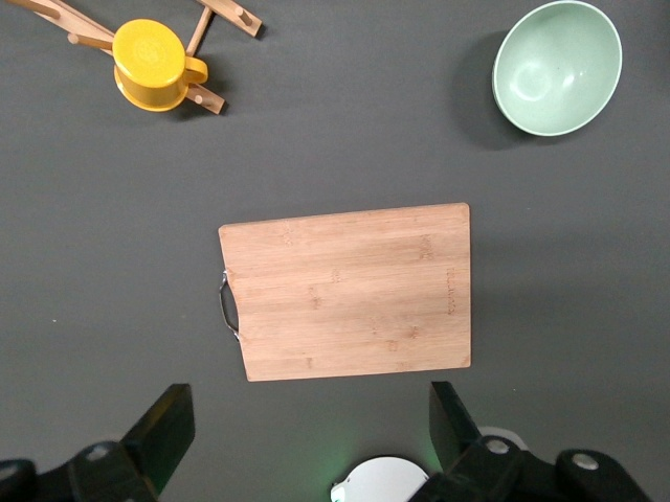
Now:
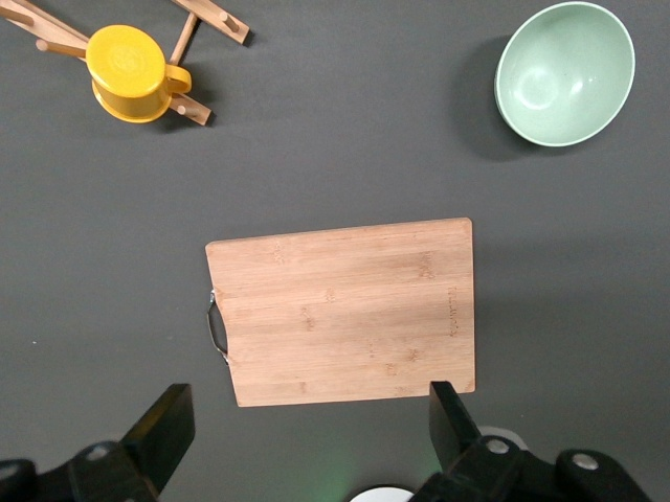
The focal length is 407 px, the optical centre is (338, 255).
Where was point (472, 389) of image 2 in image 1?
[468, 364]
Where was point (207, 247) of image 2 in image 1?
[220, 229]
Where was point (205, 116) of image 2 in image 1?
[219, 105]
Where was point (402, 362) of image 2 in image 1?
[403, 339]
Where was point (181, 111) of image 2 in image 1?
[198, 100]
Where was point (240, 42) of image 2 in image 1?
[252, 35]
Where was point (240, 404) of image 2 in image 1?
[249, 378]
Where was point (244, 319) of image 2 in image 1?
[254, 298]
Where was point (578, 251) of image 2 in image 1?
[568, 235]
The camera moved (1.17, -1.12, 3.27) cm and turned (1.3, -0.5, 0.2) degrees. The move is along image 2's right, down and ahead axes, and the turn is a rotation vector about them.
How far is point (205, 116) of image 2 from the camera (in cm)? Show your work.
Match in image 1: (219, 105)
Lens distortion: small
Corrected for the turn = (219, 105) rotated by (-1.3, 0.5, -0.2) degrees = (223, 116)
Shift in x = 223 - 205 = 18 px
Pixels from centre = 223 - 338 = -115 px
Depth = (focal length * move right - pixels from centre * move ahead) / shift = (407 * 1.17 - (-115) * 3.27) / 18 = (476.19 - (-376.05)) / 18 = 852.24 / 18 = 47.3 cm
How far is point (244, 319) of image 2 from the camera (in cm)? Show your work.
Match in image 1: (254, 298)
Lens distortion: small
Corrected for the turn = (254, 298) rotated by (-1.3, 0.5, -0.2) degrees = (258, 308)
Shift in x = 258 - 244 = 14 px
Pixels from centre = 258 - 338 = -80 px
Depth = (focal length * move right - pixels from centre * move ahead) / shift = (407 * 1.17 - (-80) * 3.27) / 14 = (476.19 - (-261.6)) / 14 = 737.79 / 14 = 52.7 cm
